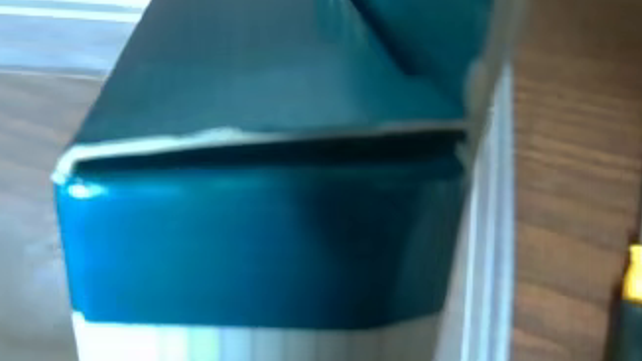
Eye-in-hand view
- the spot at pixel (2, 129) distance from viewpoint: 11 inches
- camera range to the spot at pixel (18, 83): 11 inches
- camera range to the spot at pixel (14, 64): 11 inches
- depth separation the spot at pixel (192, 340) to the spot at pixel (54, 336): 9 inches
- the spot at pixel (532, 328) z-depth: 11 inches
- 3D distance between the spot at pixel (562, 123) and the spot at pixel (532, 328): 3 inches
